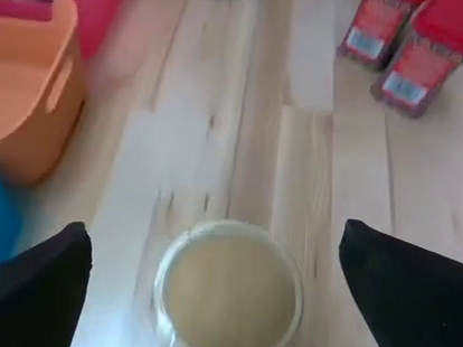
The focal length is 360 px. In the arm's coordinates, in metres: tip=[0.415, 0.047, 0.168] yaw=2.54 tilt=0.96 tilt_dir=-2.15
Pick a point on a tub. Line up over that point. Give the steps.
Tub: at (229, 292)
Spot straight below the gripper: (212, 282)
Error right in the picture ≈ 0.006 m
Error up in the picture ≈ -0.004 m
Picture right, in the arm's axes = (cos(yaw), sin(yaw)) = (cos(2.54), sin(2.54)) = (-0.824, 0.566)
Picture up, in the arm's axes = (-sin(yaw), cos(yaw)) = (-0.566, -0.824)
Move = error right × picture right + error up × picture up = 0.006 × (-0.824, 0.566) + (-0.004) × (-0.566, -0.824) = (-0.003, 0.007) m
Goal = tip + move = (0.415, 0.047) + (-0.003, 0.007) = (0.412, 0.054) m
Length of the move = √((-0.003)² + 0.007²) = 0.008 m
Lined up before the move (within 0.02 m)? 0.008 < 0.02, so yes
